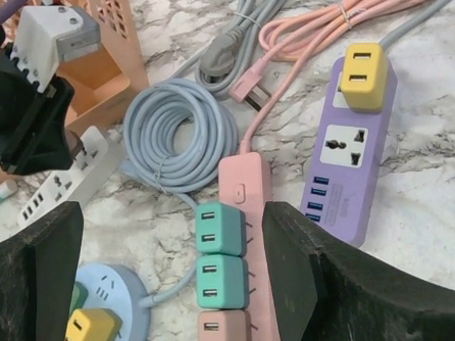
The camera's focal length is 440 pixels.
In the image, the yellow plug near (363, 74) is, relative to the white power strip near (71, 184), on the right.
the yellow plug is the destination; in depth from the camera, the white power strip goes closer
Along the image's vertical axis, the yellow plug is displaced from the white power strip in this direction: up.
